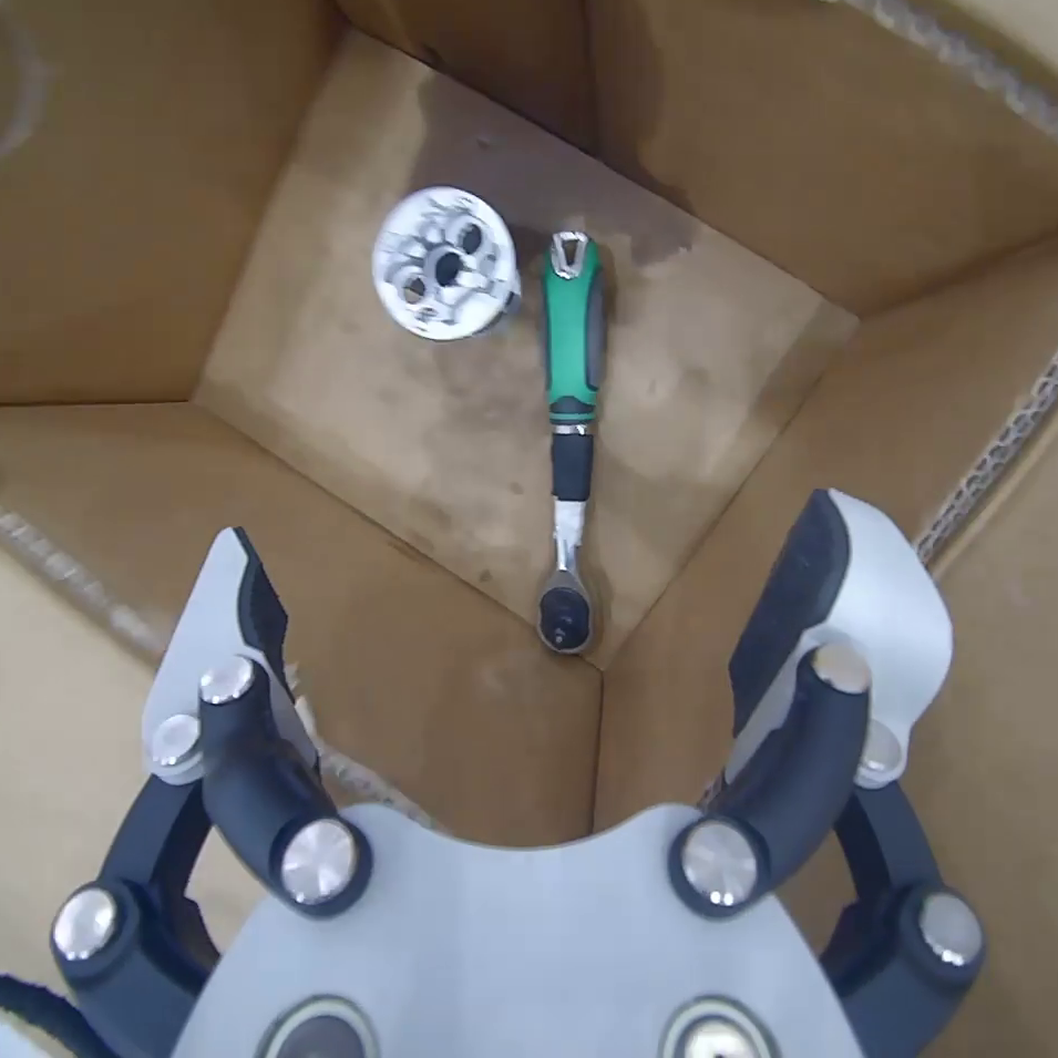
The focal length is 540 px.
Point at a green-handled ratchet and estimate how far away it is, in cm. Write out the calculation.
Pixel: (573, 291)
Edges: (569, 654), (575, 232)
Span in the image = sqrt((575 - 569)**2 + (654 - 232)**2) = 422 px
Physical span ~ 20.6 cm
Distance from the camera = focal length * physical span / span in the image = 540 * 20.6 / 422 = 26.4 cm
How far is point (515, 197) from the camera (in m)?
0.26
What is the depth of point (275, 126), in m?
0.25
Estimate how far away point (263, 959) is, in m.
0.05
